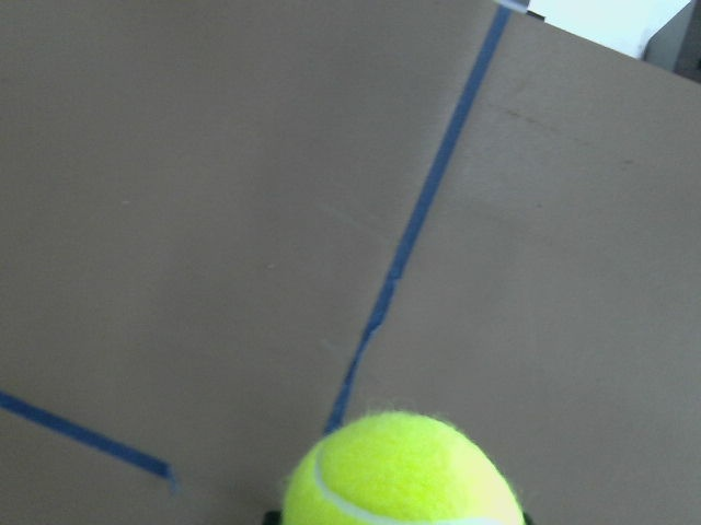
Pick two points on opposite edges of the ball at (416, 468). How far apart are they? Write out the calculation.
Physical span ≈ 6.0 cm
Opposite edges: (297, 468), (495, 468)
Span in pixels = 495 - 297 = 198 px
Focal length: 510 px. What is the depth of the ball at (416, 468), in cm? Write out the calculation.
Depth = focal length × physical span / span in pixels = 510 × 6.0 / 198 = 15.5 cm
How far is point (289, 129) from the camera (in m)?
0.365
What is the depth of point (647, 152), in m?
0.368
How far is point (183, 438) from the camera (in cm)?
33.7
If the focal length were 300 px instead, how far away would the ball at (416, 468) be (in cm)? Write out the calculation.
Depth = focal length × physical span / span in pixels = 300 × 6.0 / 198 = 9.1 cm
